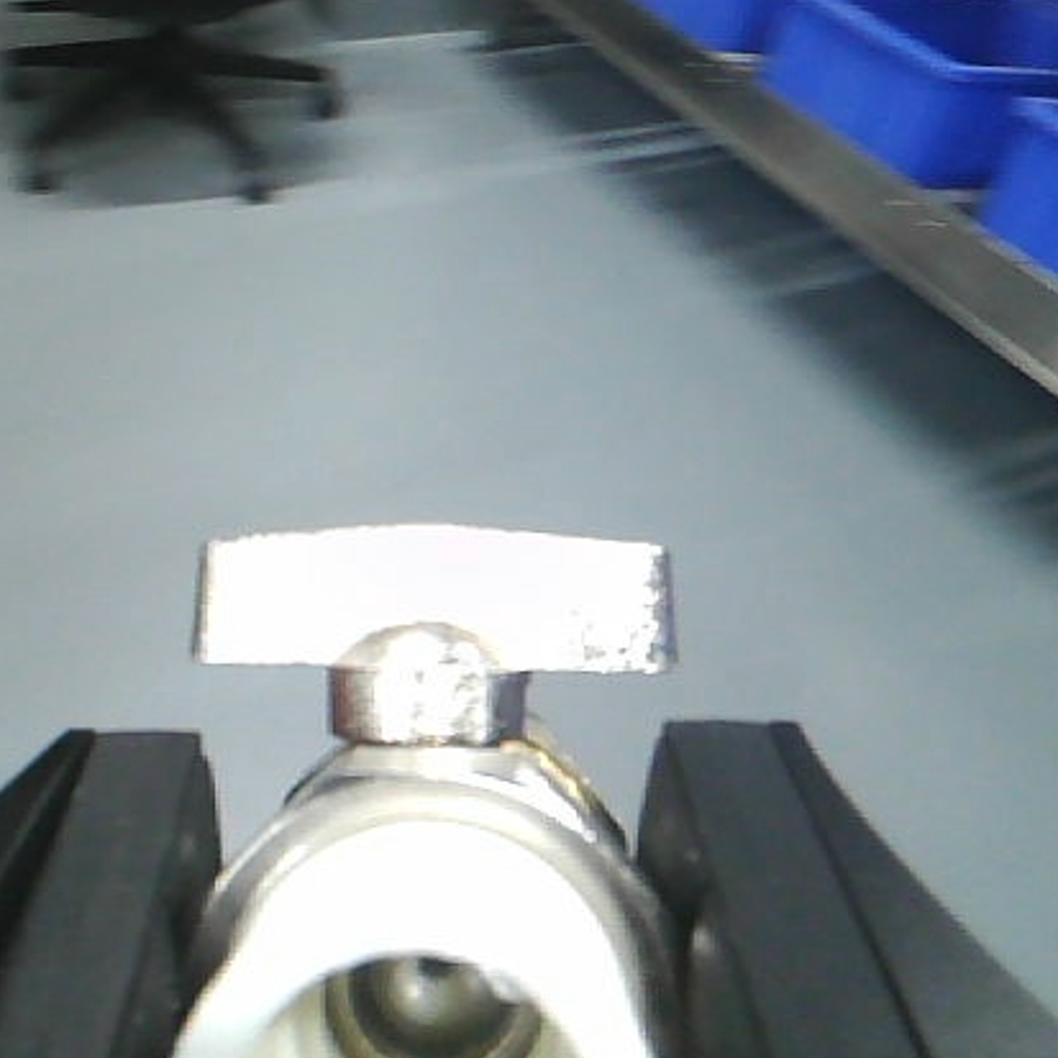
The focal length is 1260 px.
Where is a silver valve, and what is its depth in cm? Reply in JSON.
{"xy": [429, 618], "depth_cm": 11.6}
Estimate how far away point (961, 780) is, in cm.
134.7
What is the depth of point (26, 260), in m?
2.03
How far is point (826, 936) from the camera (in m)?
0.09
